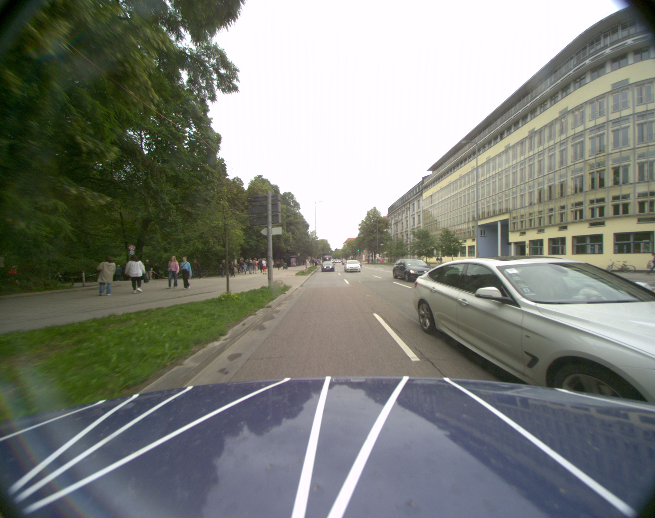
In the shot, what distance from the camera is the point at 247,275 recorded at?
942 inches

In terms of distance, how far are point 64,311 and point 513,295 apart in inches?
460

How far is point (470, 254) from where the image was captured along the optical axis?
4133cm

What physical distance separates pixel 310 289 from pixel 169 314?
7605mm

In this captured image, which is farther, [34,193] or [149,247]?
[149,247]

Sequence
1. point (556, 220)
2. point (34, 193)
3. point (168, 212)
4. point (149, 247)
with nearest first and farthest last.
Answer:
point (34, 193), point (168, 212), point (556, 220), point (149, 247)

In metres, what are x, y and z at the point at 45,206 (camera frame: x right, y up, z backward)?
(-4.12, 0.80, -3.34)

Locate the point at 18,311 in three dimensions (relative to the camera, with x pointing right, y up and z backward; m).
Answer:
(-9.70, -1.55, -7.18)

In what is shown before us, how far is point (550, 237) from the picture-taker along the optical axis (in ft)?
86.2

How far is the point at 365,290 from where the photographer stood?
1210 centimetres

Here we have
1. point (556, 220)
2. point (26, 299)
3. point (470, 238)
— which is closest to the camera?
point (26, 299)

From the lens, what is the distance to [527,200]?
1148 inches

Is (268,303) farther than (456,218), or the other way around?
(456,218)

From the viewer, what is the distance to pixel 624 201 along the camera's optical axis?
815 inches

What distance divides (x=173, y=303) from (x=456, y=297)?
9296 millimetres

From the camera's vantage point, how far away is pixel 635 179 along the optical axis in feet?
66.3

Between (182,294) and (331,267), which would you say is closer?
(182,294)

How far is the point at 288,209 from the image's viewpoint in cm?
5494

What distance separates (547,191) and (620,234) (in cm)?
792

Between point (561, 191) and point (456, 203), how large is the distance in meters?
20.8

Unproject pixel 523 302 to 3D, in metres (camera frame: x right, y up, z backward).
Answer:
(2.73, -0.57, -3.23)

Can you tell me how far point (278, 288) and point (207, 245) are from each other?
14.9 metres

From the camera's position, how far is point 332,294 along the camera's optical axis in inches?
433
